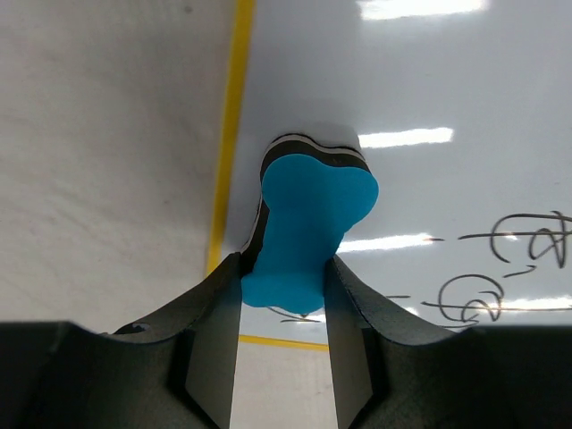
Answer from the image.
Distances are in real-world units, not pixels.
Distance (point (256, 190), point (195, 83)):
0.05m
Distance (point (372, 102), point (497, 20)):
0.04m
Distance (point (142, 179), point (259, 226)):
0.05m
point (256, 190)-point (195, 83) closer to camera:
point (195, 83)
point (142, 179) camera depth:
0.14m
